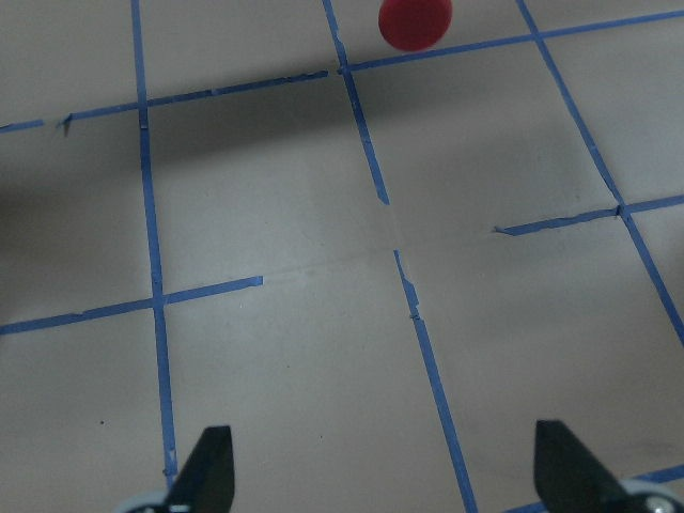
Between point (6, 244) and point (140, 86), the object deeper in the scene is point (140, 86).
The picture puts point (479, 355) at a depth of 453 mm.
From the camera's viewpoint, the closer of point (301, 333) and point (609, 162) is point (301, 333).
